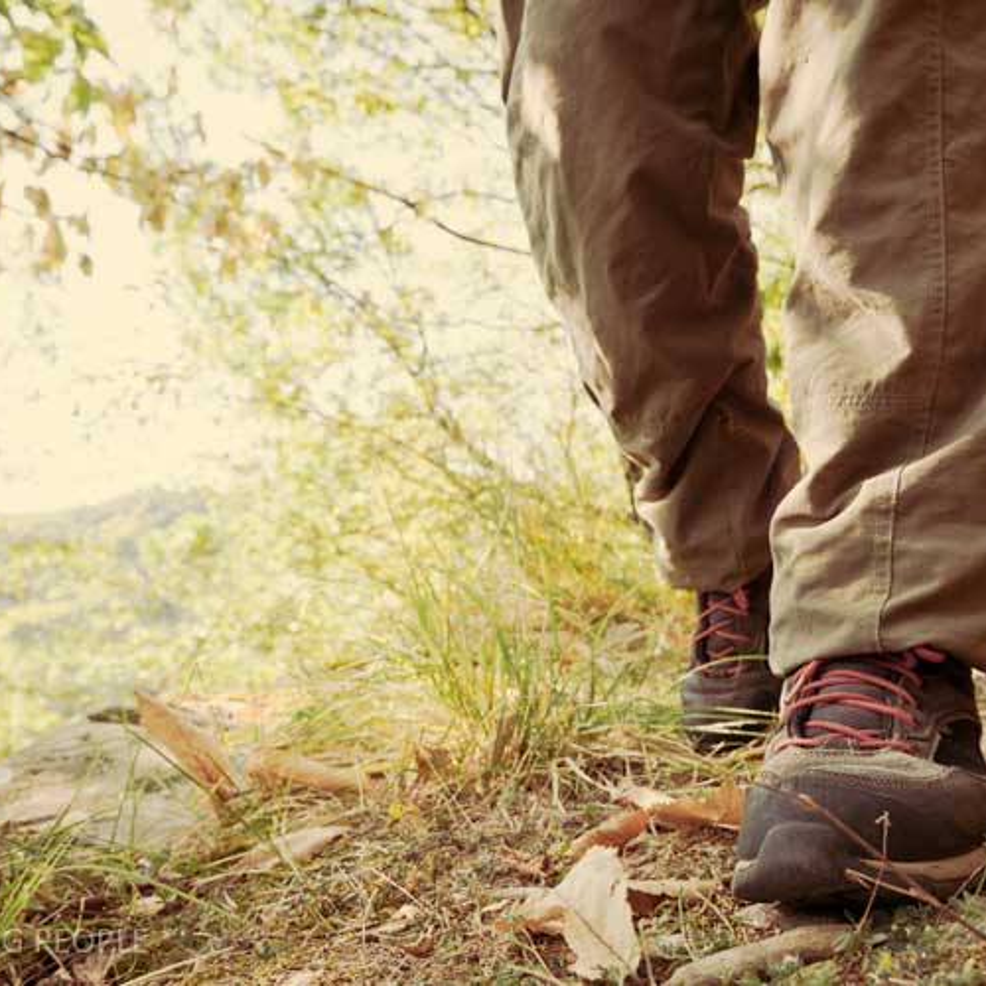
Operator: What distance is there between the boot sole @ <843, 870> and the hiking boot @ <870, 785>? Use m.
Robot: Around 0.049 metres, point to point.
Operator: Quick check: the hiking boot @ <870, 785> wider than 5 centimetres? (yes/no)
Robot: Yes
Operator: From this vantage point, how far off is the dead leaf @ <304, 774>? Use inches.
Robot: Somewhere near 33.2 inches.
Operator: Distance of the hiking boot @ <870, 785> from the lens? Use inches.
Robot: 22.5 inches or so.
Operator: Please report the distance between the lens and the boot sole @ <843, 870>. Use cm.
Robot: Around 53.3 centimetres.
